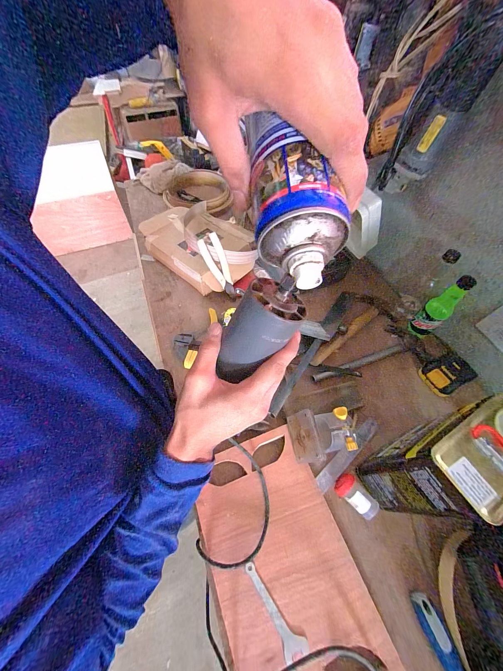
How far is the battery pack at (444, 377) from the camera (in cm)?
60.0
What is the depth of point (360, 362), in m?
0.62
